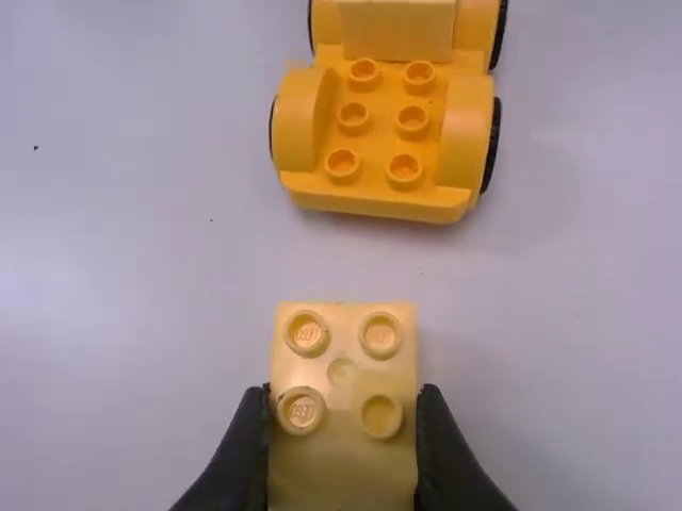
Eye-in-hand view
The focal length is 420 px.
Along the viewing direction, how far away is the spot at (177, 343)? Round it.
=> 0.12 metres.
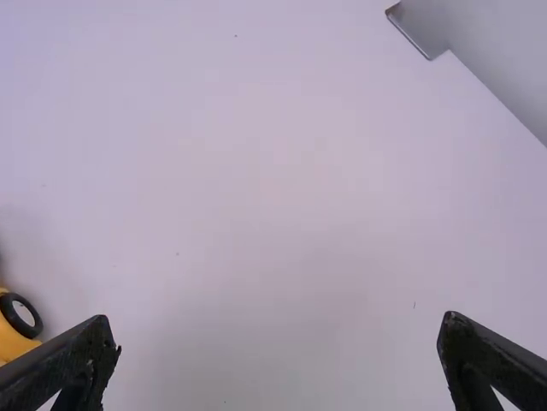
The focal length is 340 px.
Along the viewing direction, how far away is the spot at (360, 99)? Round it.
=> 0.27 metres.
